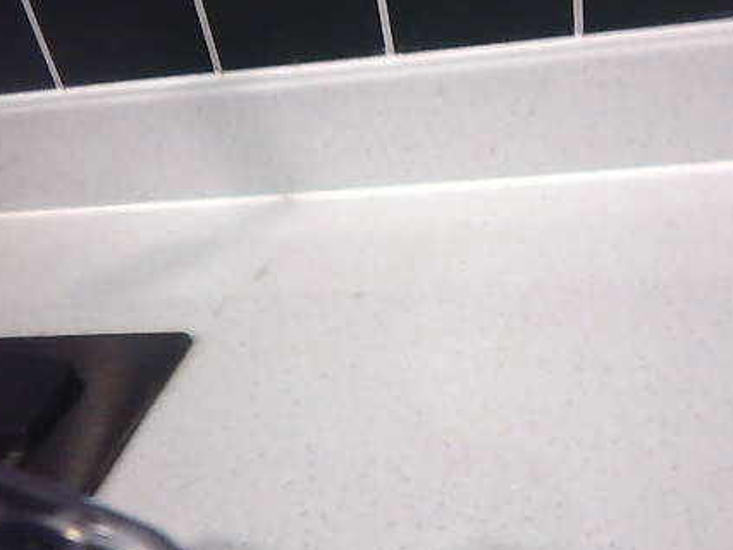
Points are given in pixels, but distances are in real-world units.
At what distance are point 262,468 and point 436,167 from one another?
17.4cm

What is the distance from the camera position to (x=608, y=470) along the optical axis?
19.0 cm

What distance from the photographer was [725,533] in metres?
0.167

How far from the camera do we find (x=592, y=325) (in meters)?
0.244

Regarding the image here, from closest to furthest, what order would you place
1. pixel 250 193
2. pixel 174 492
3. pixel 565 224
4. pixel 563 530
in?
pixel 563 530 → pixel 174 492 → pixel 565 224 → pixel 250 193

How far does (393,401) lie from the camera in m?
0.229

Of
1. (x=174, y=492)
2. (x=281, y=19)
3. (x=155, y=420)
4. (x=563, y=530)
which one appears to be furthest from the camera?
(x=281, y=19)

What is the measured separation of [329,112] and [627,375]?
18.0 cm

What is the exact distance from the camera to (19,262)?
14.19 inches

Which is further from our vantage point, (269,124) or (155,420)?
(269,124)

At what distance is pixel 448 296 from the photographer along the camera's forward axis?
0.898 feet

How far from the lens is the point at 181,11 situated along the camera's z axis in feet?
1.133

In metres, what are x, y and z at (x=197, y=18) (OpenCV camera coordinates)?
(-0.071, -0.108, 0.345)

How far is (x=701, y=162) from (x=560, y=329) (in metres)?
0.124

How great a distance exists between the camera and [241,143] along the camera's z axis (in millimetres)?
357

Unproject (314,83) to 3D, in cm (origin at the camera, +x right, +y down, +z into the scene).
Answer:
(-2.2, -8.0, 33.8)

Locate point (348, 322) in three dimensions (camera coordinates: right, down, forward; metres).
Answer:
(-0.006, 0.016, 0.271)

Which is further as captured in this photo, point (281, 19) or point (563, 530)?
point (281, 19)

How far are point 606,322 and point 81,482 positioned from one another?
6.38 inches

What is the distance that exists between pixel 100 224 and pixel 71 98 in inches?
2.24

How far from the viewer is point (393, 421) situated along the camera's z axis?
0.724 feet

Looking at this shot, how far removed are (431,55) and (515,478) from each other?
19.7 centimetres

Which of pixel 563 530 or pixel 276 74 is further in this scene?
pixel 276 74
